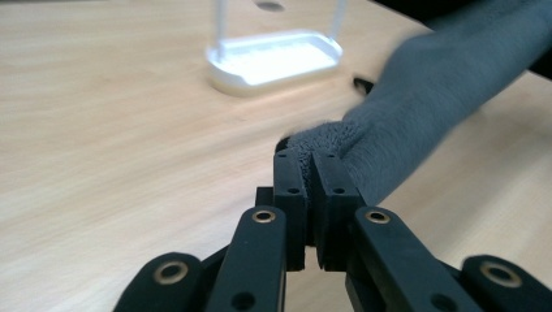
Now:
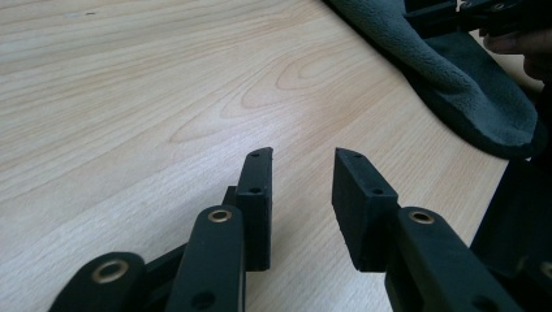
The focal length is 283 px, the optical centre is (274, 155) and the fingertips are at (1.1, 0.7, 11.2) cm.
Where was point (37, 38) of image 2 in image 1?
[215, 138]
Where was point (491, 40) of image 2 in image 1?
out of view
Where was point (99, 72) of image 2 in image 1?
[250, 161]
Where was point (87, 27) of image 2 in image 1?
[242, 130]
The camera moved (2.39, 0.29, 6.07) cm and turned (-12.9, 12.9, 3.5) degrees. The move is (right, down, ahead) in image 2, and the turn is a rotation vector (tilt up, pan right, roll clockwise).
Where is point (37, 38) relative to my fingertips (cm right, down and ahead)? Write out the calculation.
In image 1: (215, 138)
Lens distortion: small
With the camera's turn undone = (215, 138) rotated by (12.9, -12.9, -3.5) degrees = (137, 74)
Disparity in x = 137 − 37 = 100 px
Pixels from centre = 137 − 274 = -137 px
Depth = (focal length × move right − pixels from centre × move ahead) ÷ disparity = (283 × 2.39 − (-137) × 6.07) ÷ 100 = (676.37 − (-831.59)) ÷ 100 = 1507.96 ÷ 100 = 15.1 cm
Right of the camera ≈ -12.8 cm
Down from the camera ≈ -6.3 cm
From the fingertips = (right, down, depth) − fingertips = (-12.8, -6.3, 15.1) − (1.1, 0.7, 11.2) = (-13.9, -7.0, 3.9) cm
Is that point where the fingertips would close? no
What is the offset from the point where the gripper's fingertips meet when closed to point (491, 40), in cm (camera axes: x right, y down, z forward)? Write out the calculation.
In image 1: out of view, so can't triangulate
Depth ≈ 23.5 cm
Right of the camera ≈ 18.2 cm
Down from the camera ≈ -9.7 cm
From the fingertips = (right, down, depth) − fingertips = (18.2, -9.7, 23.5) − (1.1, 0.7, 11.2) = (17.1, -10.4, 12.3) cm
Is that point where the fingertips would close? no
